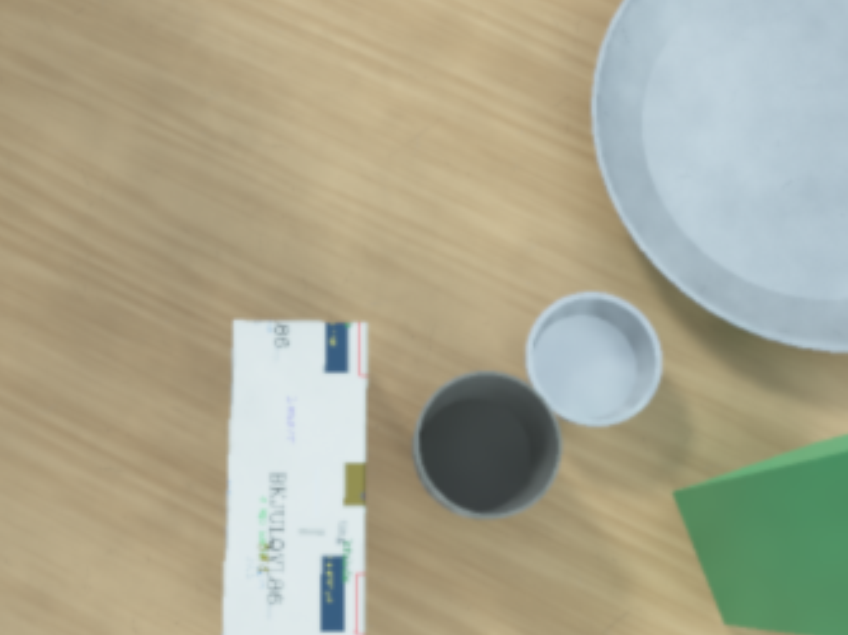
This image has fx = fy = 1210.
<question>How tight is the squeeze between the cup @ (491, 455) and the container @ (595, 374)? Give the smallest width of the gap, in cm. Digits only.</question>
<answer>0.6</answer>
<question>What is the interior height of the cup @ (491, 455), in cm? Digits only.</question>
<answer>4.4</answer>
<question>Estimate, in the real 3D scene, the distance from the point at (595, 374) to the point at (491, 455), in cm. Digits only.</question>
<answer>5.6</answer>
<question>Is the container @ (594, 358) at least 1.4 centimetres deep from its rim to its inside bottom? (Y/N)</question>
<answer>Y</answer>
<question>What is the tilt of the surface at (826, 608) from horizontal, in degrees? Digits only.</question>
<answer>90</answer>
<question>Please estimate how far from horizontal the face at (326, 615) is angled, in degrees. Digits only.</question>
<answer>0</answer>
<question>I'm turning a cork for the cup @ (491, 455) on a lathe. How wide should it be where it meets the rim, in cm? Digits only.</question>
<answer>5.2</answer>
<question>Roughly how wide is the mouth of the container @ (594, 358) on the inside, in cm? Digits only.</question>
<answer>5.0</answer>
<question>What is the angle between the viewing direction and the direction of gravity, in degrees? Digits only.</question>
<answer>13</answer>
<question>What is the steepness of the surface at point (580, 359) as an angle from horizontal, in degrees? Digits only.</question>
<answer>0</answer>
